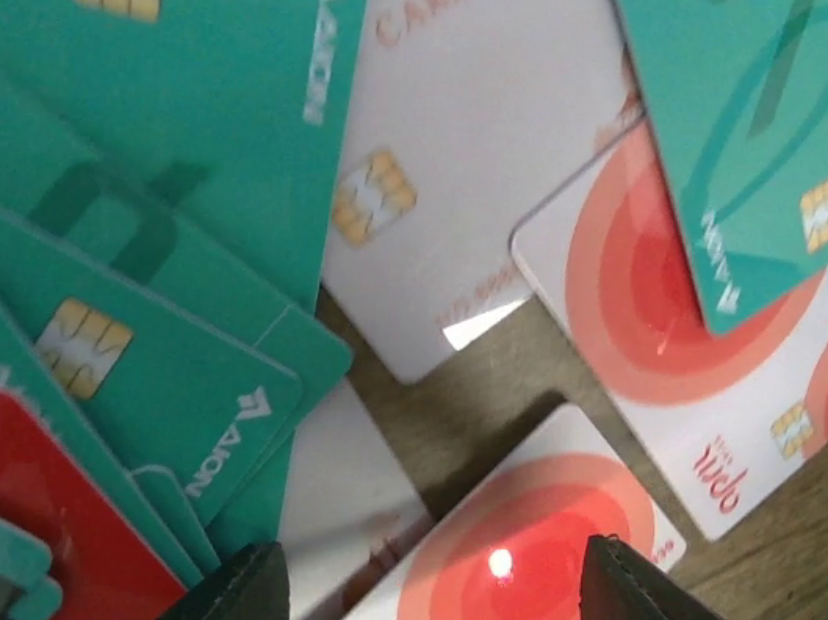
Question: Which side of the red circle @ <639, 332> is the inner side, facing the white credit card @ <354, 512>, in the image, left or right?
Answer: left

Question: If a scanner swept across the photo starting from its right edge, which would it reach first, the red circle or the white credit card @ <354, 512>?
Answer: the red circle

